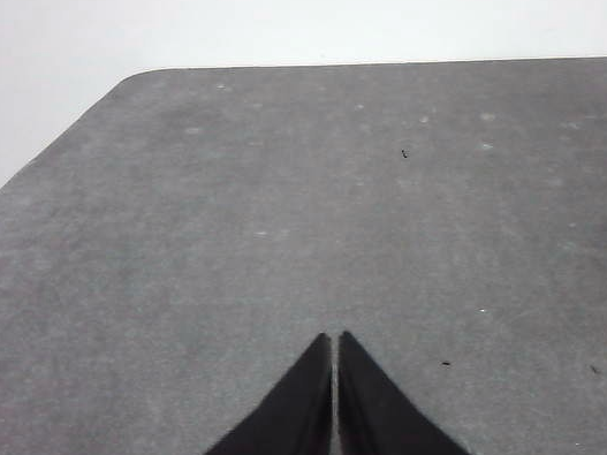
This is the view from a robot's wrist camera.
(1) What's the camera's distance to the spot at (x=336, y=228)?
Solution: Approximately 373 millimeters
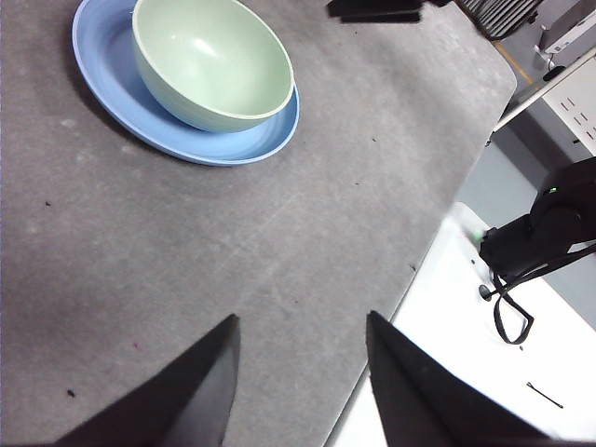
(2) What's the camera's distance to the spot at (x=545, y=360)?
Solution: Approximately 495 millimeters
